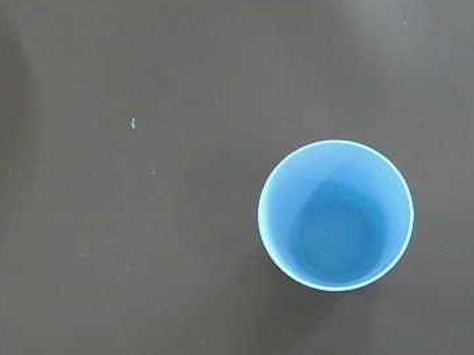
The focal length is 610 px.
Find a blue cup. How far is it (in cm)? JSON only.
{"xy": [334, 207], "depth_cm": 38.2}
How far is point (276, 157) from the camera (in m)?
0.39
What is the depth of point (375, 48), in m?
0.40
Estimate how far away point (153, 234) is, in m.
0.39
